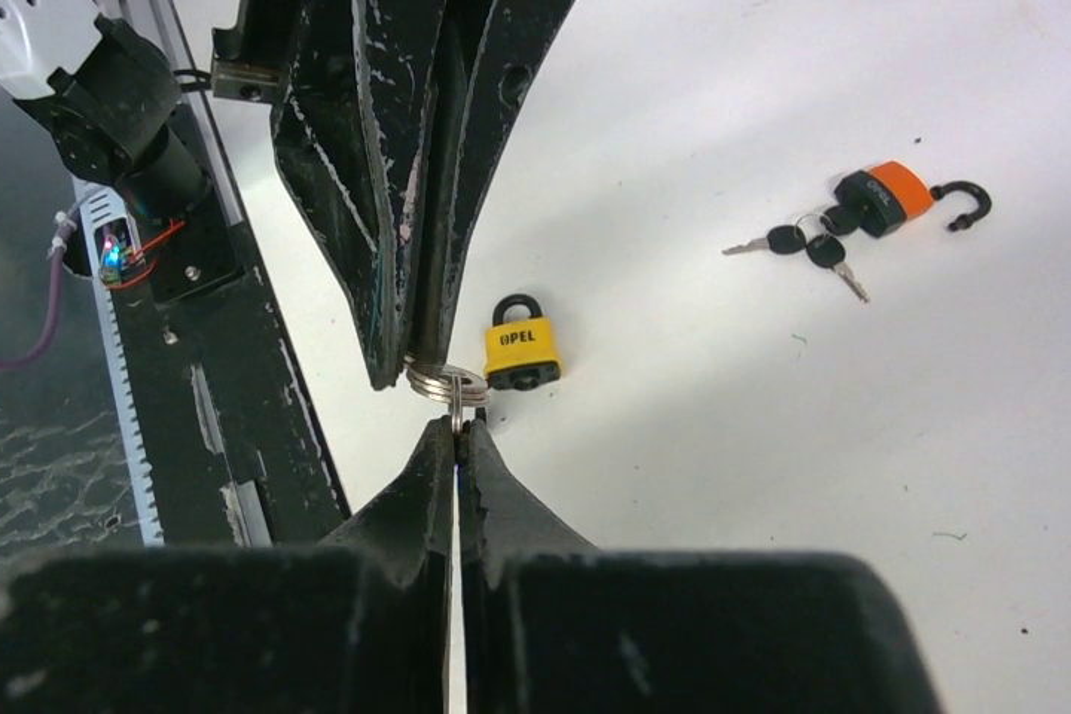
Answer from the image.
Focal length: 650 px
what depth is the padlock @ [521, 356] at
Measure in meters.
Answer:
About 0.401 m from the camera.
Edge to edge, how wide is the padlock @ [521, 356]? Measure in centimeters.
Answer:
Close to 4.2 cm.
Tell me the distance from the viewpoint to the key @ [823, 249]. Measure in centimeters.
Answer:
Looks like 42.9 cm.
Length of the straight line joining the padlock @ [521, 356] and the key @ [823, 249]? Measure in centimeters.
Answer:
The distance is about 22.0 cm.
